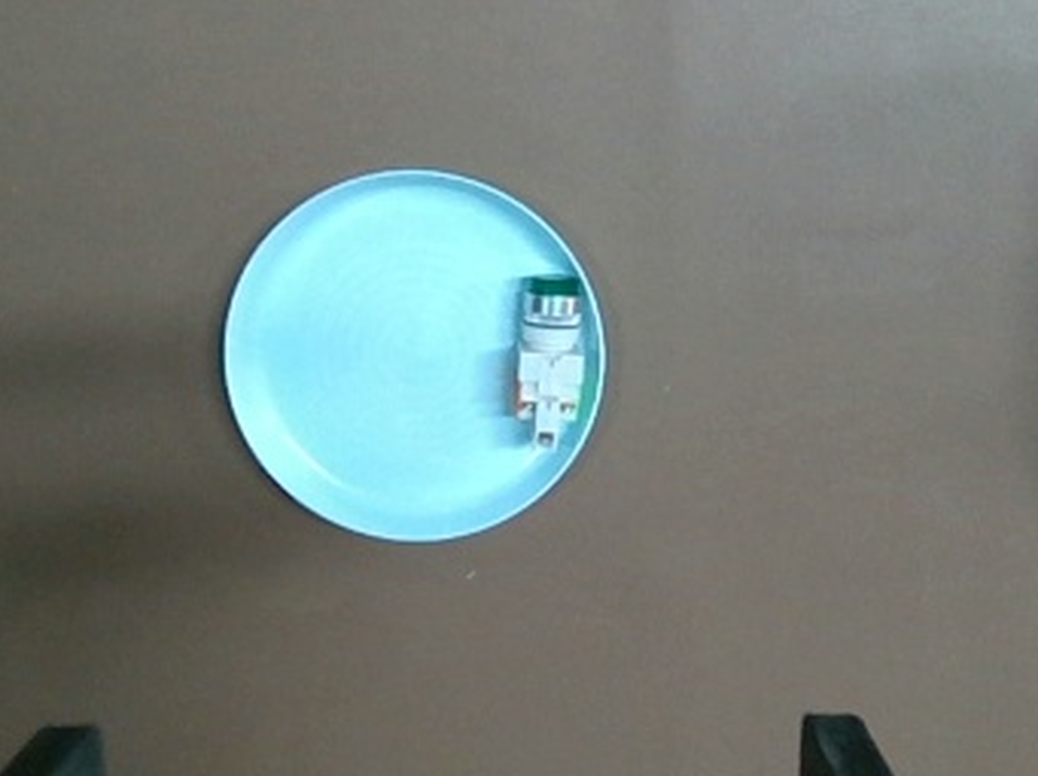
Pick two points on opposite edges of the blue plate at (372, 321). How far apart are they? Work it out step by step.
True span: about 18.3 cm
Opposite edges: (415, 171), (415, 540)
Apparent span = 540 - 171 = 369 px
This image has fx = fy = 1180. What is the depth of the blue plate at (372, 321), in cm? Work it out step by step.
Distance = focal length * true span / apparent span = 1180 * 18.3 / 369 = 58.5 cm
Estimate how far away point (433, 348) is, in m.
0.587
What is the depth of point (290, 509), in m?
0.602
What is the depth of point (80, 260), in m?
0.578
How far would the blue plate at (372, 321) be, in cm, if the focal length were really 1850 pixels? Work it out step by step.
Distance = focal length * true span / apparent span = 1850 * 18.3 / 369 = 91.7 cm
